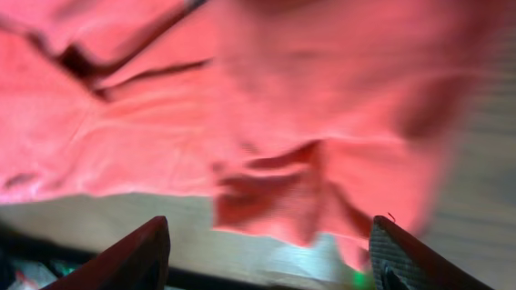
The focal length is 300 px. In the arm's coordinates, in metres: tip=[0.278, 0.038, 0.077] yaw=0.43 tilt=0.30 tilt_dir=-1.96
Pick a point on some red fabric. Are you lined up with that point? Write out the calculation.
Red fabric: at (294, 129)
Spot straight below the gripper: (305, 100)
Error right in the picture ≈ -0.005 m
Error up in the picture ≈ -0.020 m
Picture right, in the arm's axes = (cos(yaw), sin(yaw)) = (cos(0.43), sin(0.43)) = (0.909, 0.417)
Picture up, in the arm's axes = (-sin(yaw), cos(yaw)) = (-0.417, 0.909)
Move = error right * picture right + error up * picture up = -0.005 * (0.909, 0.417) + (-0.020) * (-0.417, 0.909) = (0.004, -0.020) m
Goal = tip + move = (0.278, 0.038) + (0.004, -0.020) = (0.282, 0.018) m
Length of the move = sqrt(0.004^2 + (-0.020)^2) = 0.02040 m
Lined up (within 0.02 m)? 0.02040 >= 0.02, so no
